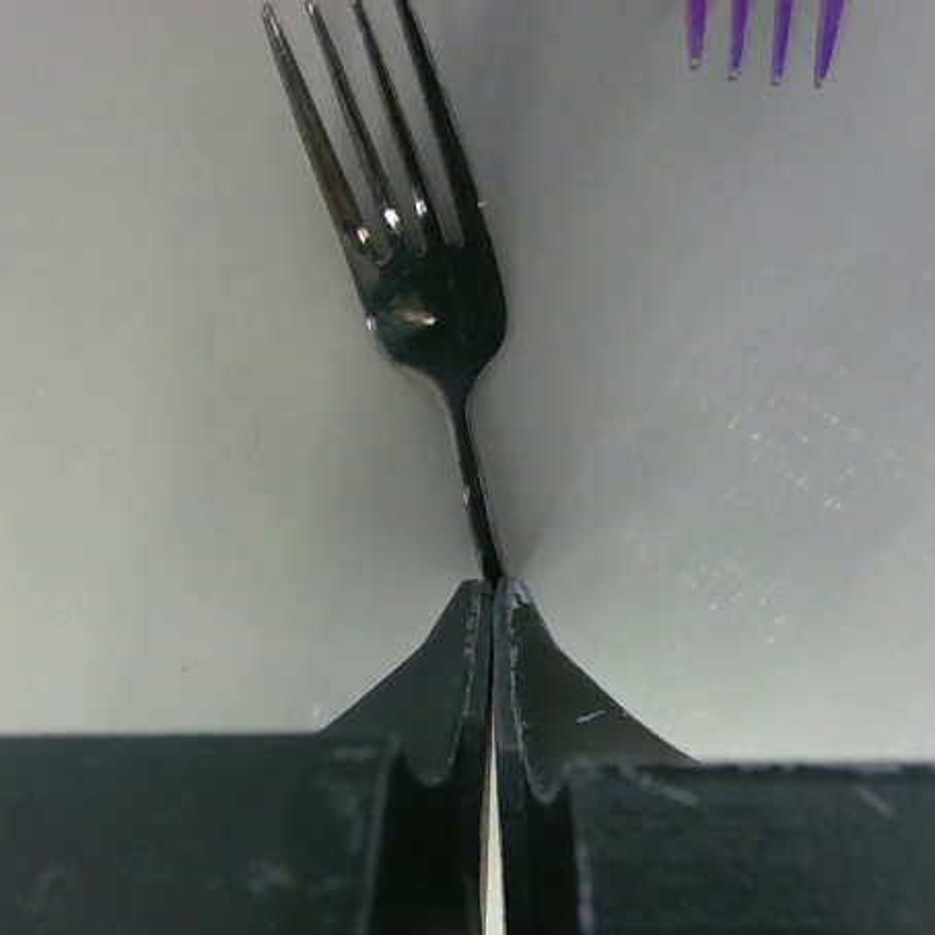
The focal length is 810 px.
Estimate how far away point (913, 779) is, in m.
0.033
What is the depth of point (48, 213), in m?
0.132
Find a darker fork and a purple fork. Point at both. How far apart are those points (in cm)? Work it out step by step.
Darker fork: at (429, 293), depth ≈ 13.0 cm
Purple fork: at (695, 50), depth ≈ 11.2 cm
Difference across the image ≈ 4.9 cm
Depth difference = 13.0 - 11.2 = 1.8 cm
Distance = √(difference across the image² + depth difference²) = √(4.9² + 1.8²) = 5.2 cm
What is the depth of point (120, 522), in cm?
15.8
